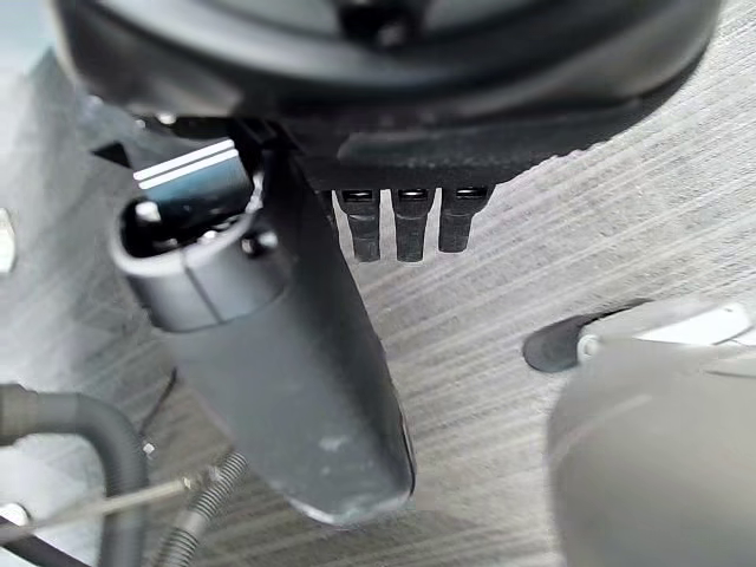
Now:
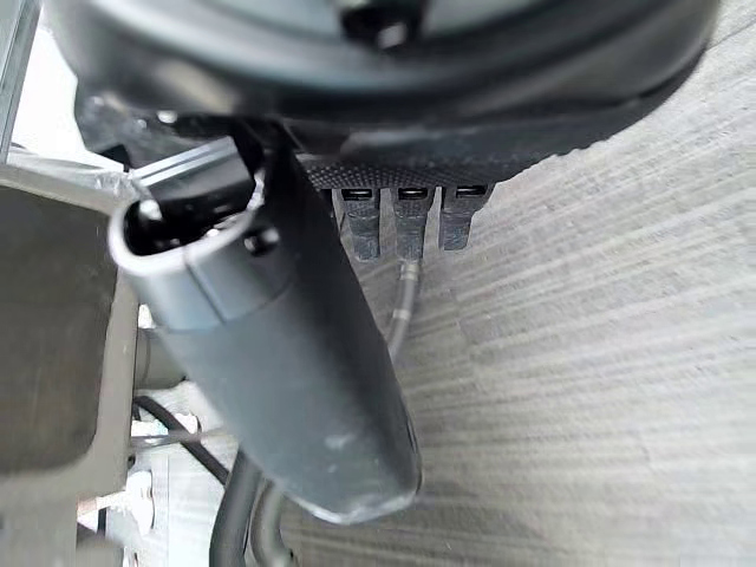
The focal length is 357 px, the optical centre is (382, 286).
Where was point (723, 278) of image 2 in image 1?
[577, 247]
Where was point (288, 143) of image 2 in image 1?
on the gripper
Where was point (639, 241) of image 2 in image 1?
[509, 223]
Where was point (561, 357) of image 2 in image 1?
[460, 339]
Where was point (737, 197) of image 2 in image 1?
[578, 179]
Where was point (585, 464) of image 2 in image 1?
[496, 437]
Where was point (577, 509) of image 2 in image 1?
[495, 483]
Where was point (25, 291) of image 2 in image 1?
out of view
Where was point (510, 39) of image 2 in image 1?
on the gripper
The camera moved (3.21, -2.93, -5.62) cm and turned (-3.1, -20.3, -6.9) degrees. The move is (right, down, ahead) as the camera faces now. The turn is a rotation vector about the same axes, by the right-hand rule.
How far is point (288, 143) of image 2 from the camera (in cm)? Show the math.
Match in image 1: it moves with the camera, so can't triangulate
Depth ≈ 5.7 cm
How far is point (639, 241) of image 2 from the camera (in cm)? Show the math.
Match in image 1: (509, 223)
Lens distortion: small
Corrected for the turn = (509, 223) rotated by (3.1, 20.3, 6.9) degrees = (693, 214)
Disparity in x = 693 - 639 = 54 px
Pixels from centre = 693 - 382 = 311 px
Depth = (focal length × move right - pixels from centre × move ahead) / disparity = (357 × 3.21 - 311 × (-5.62)) / 54 = (1145.97 - (-1747.82)) / 54 = 2893.79 / 54 = 53.6 cm
